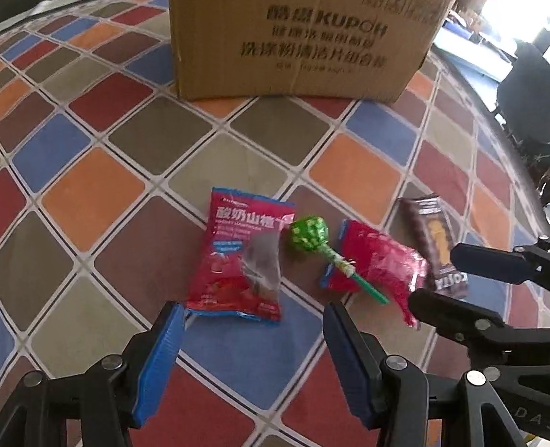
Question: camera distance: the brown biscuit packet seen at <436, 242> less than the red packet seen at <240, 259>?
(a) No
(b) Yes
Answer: (a) No

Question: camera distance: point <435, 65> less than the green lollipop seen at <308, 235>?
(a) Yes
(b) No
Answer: (b) No

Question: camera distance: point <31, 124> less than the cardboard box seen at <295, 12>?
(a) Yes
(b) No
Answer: (b) No

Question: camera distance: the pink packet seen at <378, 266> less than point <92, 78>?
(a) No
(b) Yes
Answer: (b) Yes

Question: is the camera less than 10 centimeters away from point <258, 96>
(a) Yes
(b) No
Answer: (b) No

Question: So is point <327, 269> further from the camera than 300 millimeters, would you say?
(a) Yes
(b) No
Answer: (b) No

